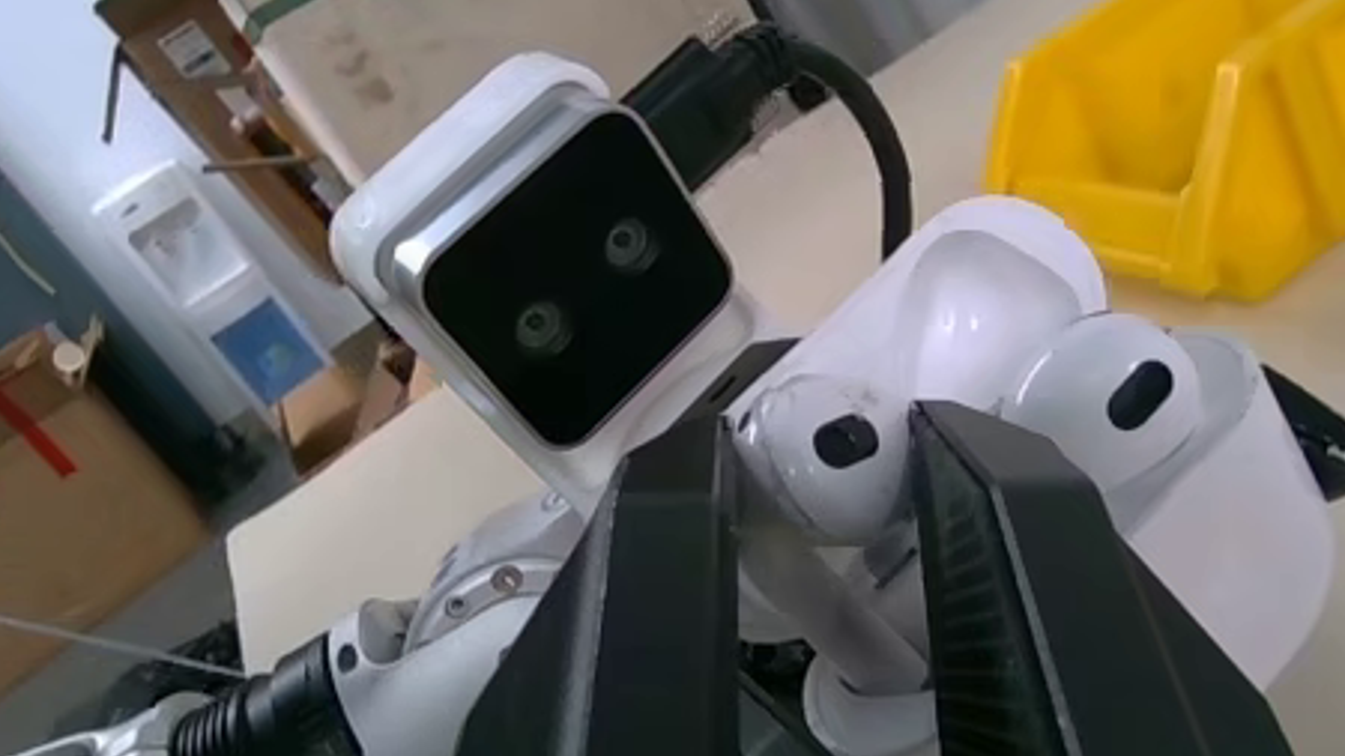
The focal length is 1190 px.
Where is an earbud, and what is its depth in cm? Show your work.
Position in the image: (1113, 389)
Edge pixels: (1048, 348), (1181, 445)
Size in the image = sqrt((1181 - 1048)^2 + (445 - 348)^2) = 165 px
Physical size ≈ 1.5 cm
Distance from the camera = focal length * physical size / size in the image = 1190 * 1.5 / 165 = 10.8 cm
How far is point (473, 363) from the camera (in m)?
0.170
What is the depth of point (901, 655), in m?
0.115
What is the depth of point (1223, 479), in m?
0.109
